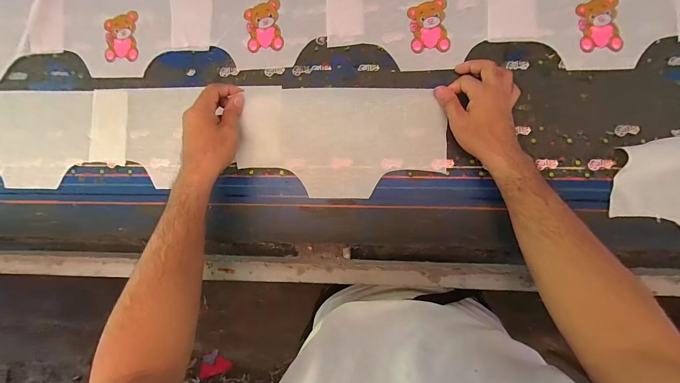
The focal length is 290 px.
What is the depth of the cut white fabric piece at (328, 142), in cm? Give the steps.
Endpoints: (240, 143), (446, 146)
Actual span ≈ 32.4 cm
Span in pixels = √((446 − 240)² + (146 − 143)²) = 206 px
Distance = focal length × actual span / span in pixels = 290 × 32.4 / 206 = 45.6 cm
